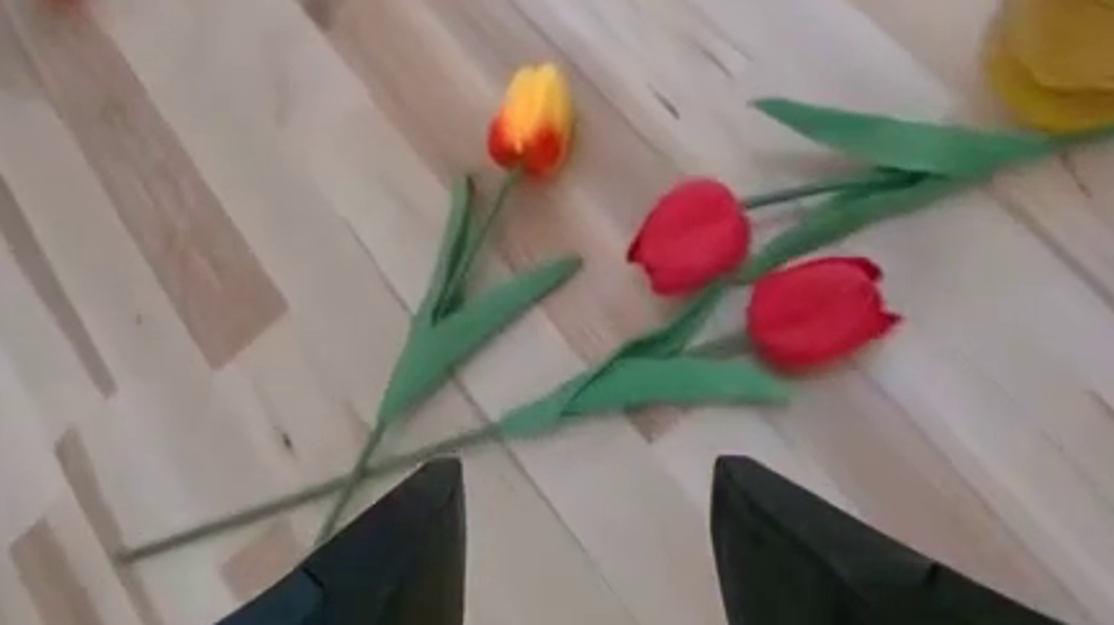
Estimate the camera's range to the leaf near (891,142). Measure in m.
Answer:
0.303 metres
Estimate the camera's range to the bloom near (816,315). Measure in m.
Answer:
0.286 metres
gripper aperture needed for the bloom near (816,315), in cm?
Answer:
4.5 centimetres
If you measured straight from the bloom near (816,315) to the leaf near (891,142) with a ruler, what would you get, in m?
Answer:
0.074 metres
